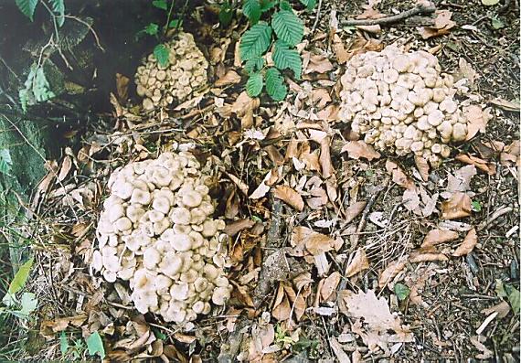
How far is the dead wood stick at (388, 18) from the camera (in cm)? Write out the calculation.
Edge pixels: (344, 25), (435, 7)
Real size ≈ 16.7 cm
Size in the image = √((435 - 344)² + (25 - 7)²) = 93 px
Focal length ≈ 610 px
Depth = focal length × real size / size in the image = 610 × 16.7 / 93 = 109.5 cm
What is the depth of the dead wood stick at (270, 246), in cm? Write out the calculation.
Edge pixels: (279, 199), (259, 306)
Real size ≈ 18.5 cm
Size in the image = √((279 - 259)² + (306 - 199)²) = 109 px
Depth = focal length × real size / size in the image = 610 × 18.5 / 109 = 103.5 cm
